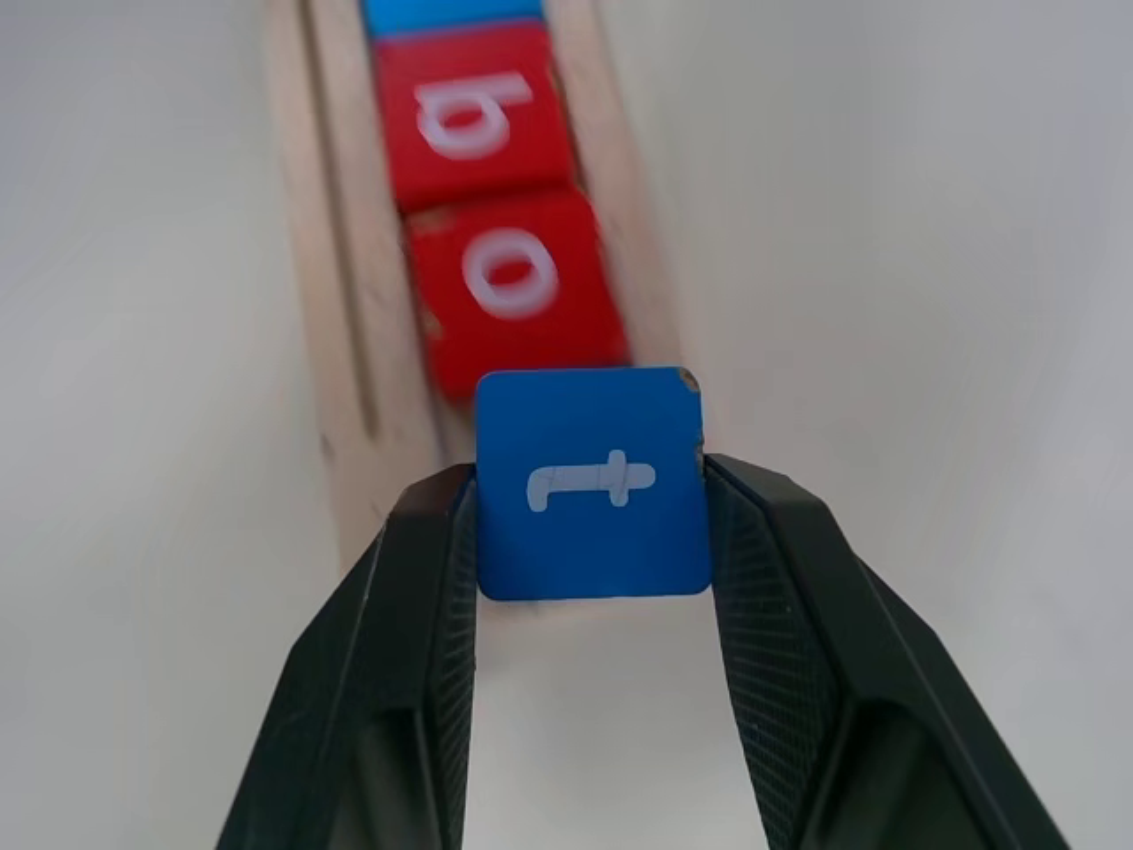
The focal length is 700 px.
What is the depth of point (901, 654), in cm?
6.0
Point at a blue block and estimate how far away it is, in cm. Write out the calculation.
Pixel: (588, 452)
Edges: (589, 371), (595, 596)
Size in the image = sqrt((595 - 589)**2 + (596 - 371)**2) = 225 px
Physical size ~ 3.0 cm
Depth = focal length * physical size / size in the image = 700 * 3.0 / 225 = 9.3 cm
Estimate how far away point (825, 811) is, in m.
0.062
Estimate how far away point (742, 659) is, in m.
0.080
